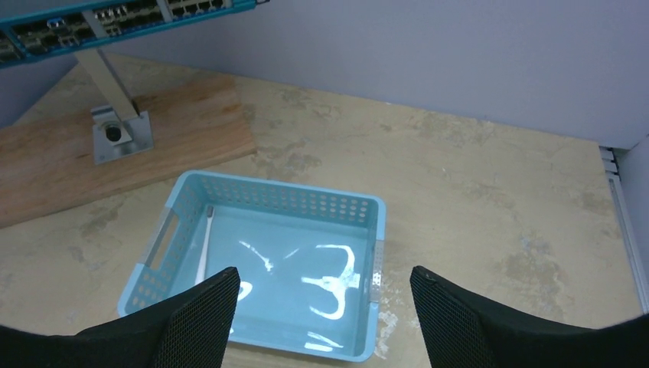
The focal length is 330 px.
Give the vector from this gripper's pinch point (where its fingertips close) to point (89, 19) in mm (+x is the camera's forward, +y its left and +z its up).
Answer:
(171, 230, 199)

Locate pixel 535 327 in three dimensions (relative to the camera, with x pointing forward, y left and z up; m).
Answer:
(0.069, -0.043, -0.029)

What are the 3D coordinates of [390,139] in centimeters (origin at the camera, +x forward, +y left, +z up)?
(62.8, -11.4, 9.2)

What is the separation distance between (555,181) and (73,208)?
820 mm

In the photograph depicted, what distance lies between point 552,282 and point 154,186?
0.647 meters

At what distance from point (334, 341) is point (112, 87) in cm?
49.9

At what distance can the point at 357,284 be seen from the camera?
1.556 feet

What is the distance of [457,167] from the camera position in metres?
0.594

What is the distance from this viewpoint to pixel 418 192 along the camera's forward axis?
564 mm

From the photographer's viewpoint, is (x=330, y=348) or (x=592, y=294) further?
(x=592, y=294)

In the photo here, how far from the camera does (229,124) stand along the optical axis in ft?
2.049

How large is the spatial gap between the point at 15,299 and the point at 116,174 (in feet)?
0.717

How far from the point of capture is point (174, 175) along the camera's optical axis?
0.570 meters

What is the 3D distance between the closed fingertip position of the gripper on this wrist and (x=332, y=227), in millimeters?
378

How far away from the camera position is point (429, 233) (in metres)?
0.524

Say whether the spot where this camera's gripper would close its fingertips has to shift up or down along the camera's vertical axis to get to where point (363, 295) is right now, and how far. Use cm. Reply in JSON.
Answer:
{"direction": "down", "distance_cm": 11.1}

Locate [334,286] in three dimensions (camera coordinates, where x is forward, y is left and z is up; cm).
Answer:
(47.3, -0.6, -13.9)

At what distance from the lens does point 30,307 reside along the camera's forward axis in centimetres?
45.4

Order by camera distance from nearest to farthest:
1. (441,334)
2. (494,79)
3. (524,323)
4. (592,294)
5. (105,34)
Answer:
(524,323), (441,334), (105,34), (592,294), (494,79)

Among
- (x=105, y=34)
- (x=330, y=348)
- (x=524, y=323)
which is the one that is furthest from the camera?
(x=330, y=348)

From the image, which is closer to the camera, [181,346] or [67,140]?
[181,346]

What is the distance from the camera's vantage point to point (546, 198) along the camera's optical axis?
560mm

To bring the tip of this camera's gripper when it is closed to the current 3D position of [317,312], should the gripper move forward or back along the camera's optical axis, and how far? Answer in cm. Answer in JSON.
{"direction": "forward", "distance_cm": 30.8}

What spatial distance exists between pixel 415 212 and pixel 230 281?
0.449 m

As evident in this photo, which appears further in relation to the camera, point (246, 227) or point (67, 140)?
point (67, 140)

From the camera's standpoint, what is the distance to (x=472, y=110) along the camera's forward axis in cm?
65.0

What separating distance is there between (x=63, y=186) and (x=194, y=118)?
24.1cm
